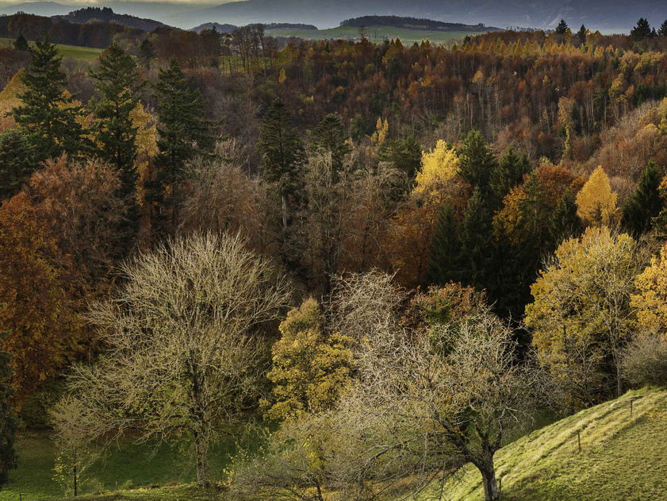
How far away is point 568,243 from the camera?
4601 centimetres

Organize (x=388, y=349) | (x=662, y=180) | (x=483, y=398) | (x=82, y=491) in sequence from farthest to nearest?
(x=662, y=180)
(x=82, y=491)
(x=388, y=349)
(x=483, y=398)

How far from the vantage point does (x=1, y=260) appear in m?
49.3

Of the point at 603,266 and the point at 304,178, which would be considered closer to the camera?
the point at 603,266

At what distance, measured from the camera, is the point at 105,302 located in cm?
5091

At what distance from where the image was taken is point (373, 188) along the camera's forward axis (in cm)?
6246

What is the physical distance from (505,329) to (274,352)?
12.3 meters

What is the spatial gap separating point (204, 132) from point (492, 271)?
26645mm

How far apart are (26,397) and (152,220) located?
16.9 m

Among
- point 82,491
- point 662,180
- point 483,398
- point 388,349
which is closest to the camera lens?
point 483,398

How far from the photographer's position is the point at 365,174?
65.8 metres

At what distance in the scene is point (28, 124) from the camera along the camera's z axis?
58503 millimetres

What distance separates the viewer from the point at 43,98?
5870 cm

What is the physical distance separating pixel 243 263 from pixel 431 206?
24.2 meters

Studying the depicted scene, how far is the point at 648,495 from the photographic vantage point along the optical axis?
2448 centimetres

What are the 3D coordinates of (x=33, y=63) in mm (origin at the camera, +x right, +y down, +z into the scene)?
(-21987, -14161, 58205)

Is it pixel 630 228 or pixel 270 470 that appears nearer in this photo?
pixel 270 470

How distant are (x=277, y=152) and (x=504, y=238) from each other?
2077 cm

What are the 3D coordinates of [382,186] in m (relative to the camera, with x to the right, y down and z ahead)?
(4.90, -6.14, 69.25)

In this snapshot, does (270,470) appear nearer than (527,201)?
Yes

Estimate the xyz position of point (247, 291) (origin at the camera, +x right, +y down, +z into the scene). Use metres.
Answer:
(-5.51, 2.73, 50.54)

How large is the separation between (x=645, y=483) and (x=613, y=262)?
19473mm

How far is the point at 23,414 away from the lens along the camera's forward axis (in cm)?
5027
